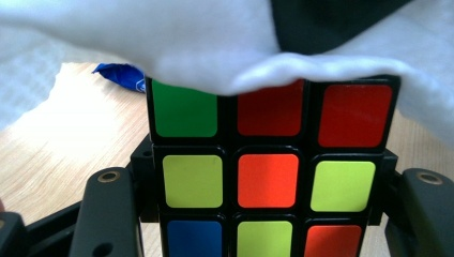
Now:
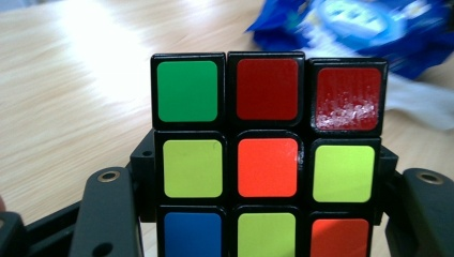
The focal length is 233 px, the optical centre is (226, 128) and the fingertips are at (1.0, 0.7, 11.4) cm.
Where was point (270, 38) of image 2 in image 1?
[119, 73]
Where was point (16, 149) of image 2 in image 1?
out of view
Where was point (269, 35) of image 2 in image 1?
[117, 72]
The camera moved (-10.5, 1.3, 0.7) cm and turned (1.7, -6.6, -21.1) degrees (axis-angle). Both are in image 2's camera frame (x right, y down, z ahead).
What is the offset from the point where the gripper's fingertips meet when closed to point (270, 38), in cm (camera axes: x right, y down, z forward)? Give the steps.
Match in image 1: (119, 73)
Lens distortion: small
Without the rotation = (119, 73) rotated by (-1.7, 6.6, 21.1) degrees = (174, 54)
Parallax in x = 174 - 270 = -96 px
Pixels from centre = 174 - 226 = -52 px
Depth = (focal length × move right - pixels from centre × move ahead) / parallax = (233 × (-10.5) - (-52) × 0.7) / (-96) = (-2446.5 - (-36.4)) / (-96) = -2410.1 / (-96) = 25.1 cm
Right of the camera = (x - centre x) × depth / focal length = (270 - 226) × 25.1 / 233 = 4.7 cm
Down from the camera = (y - centre y) × depth / focal length = (38 - 128) × 25.1 / 233 = -9.7 cm
From the fingertips = (right, down, depth) - fingertips = (4.7, -9.7, 25.1) - (1.0, 0.7, 11.4) = (3.7, -10.4, 13.7) cm
Between the fingers? no
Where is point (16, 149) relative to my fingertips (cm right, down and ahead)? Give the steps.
Match in image 1: out of view, so can't triangulate
Depth by eye ≈ 17.0 cm
Right of the camera ≈ -15.5 cm
Down from the camera ≈ 1.5 cm
From the fingertips = (right, down, depth) - fingertips = (-15.5, 1.5, 17.0) - (1.0, 0.7, 11.4) = (-16.5, 0.8, 5.6) cm
Between the fingers? no
